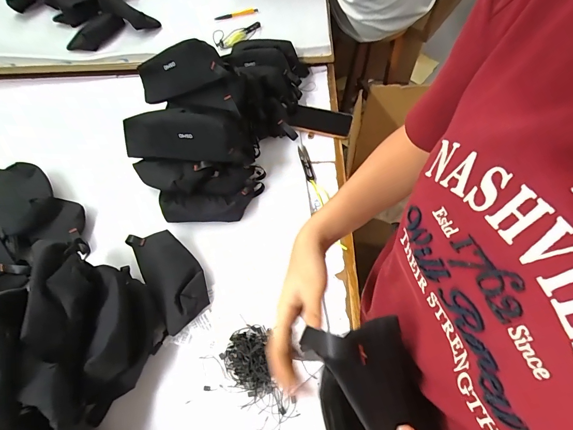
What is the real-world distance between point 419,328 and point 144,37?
0.971 meters

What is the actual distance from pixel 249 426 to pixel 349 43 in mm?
1476

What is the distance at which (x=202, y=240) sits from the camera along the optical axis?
64.0cm

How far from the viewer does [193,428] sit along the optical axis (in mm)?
488

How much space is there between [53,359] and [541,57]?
581mm

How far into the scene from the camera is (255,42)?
77.3 centimetres

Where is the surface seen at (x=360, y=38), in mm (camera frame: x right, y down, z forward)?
(262, -623, 1139)

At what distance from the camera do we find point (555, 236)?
0.166 metres

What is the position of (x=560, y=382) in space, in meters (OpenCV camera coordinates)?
(0.129, 0.079, 0.152)

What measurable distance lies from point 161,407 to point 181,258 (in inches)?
9.29

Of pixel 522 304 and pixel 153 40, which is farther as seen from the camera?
pixel 153 40

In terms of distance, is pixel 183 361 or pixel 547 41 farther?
pixel 183 361

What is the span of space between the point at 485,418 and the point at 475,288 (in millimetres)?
82

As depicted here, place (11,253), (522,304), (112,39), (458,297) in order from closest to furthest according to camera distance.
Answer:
1. (522,304)
2. (458,297)
3. (11,253)
4. (112,39)

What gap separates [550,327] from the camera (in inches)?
6.25

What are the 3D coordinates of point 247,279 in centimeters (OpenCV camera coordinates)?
(-7.3, 12.1, 60.6)

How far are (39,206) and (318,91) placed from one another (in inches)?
26.74

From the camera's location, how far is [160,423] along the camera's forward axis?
495 millimetres

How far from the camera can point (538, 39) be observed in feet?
0.617

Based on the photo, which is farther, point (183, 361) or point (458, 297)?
point (183, 361)

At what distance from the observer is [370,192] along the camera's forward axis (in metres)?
0.368

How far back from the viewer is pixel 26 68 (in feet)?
2.912

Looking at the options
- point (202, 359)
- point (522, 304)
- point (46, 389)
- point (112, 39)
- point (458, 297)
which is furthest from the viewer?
point (112, 39)
